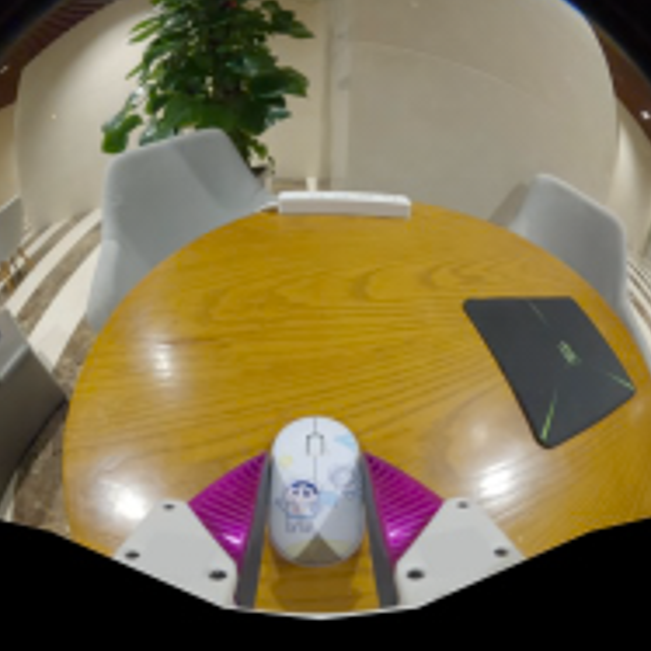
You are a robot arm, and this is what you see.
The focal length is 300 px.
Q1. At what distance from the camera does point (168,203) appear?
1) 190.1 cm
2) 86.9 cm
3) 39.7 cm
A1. 2

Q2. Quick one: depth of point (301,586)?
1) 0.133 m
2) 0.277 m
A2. 1

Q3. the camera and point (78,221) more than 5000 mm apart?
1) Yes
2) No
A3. 2

